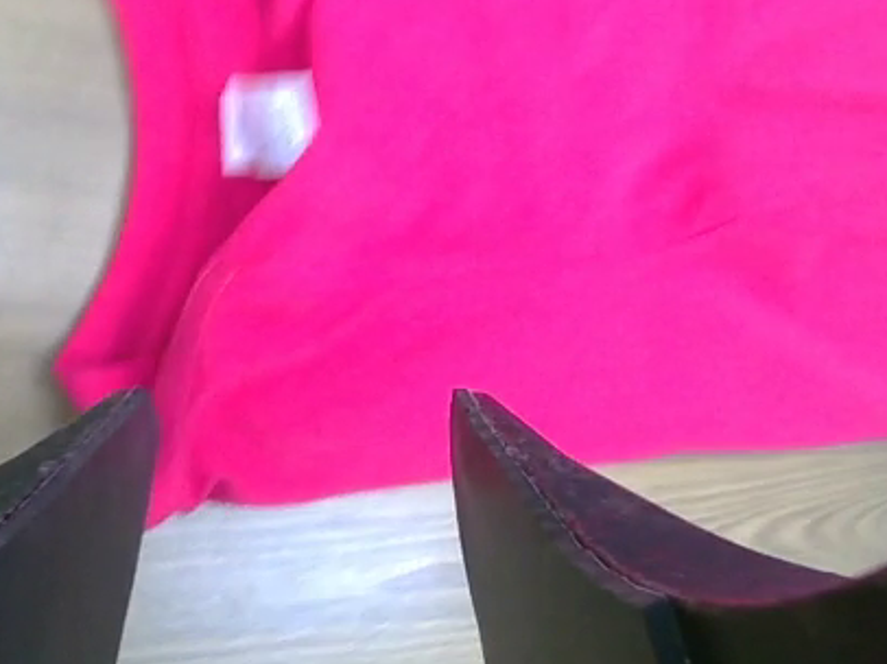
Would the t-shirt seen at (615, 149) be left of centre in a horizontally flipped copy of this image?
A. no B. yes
B.
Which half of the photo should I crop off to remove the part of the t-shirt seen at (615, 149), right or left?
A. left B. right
B.
